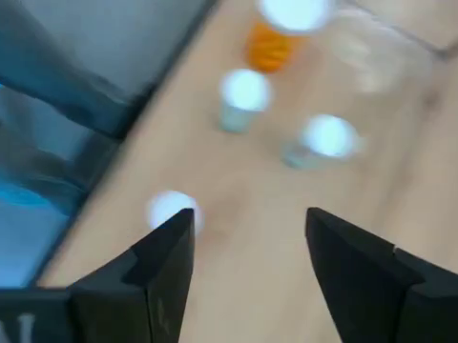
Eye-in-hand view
A caption banner slides in from one edge of the photo. From which edge, top or bottom, must it come to cover the white-capped bottle at pixel column 243, row 100 before the orange bottle at pixel column 271, row 43? bottom
Counting pixel rows from the top of the image, which of the white-capped bottle at pixel column 243, row 100 or the orange bottle at pixel column 271, row 43 has the higher row index? the white-capped bottle
